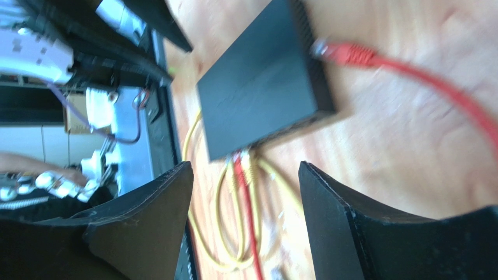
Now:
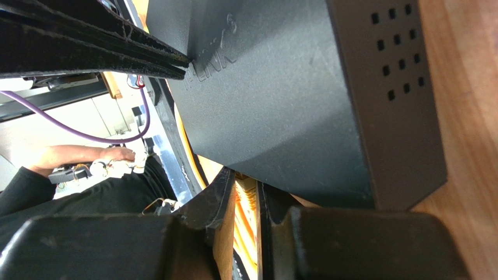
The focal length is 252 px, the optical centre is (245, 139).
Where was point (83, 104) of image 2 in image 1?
[29, 130]
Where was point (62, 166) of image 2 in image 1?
[5, 173]
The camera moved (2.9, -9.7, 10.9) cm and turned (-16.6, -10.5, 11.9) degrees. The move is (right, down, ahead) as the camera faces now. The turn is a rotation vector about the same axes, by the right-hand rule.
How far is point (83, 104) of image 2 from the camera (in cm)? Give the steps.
In image 1: (29, 130)
Lens distortion: small
With the camera's turn undone = (29, 130) rotated by (16.6, 10.5, -11.9) degrees = (90, 97)
Parallax in x = 90 - 83 = 7 px, too small to triangulate
Depth by eye ≈ 380.3 cm
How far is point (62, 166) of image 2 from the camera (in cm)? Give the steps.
In image 1: (5, 173)
Lens distortion: small
With the camera's turn undone = (5, 173) rotated by (16.6, 10.5, -11.9) degrees = (87, 138)
Parallax in y = 138 - 166 = -28 px
Pixels from centre = 138 - 139 = -1 px
Depth = (focal length * move down - pixels from centre * move ahead) / parallax = (252 * (-9.7) - (-1) * 10.9) / (-28) = (-2444.4 - (-10.9)) / (-28) = -2433.5 / (-28) = 86.9 cm
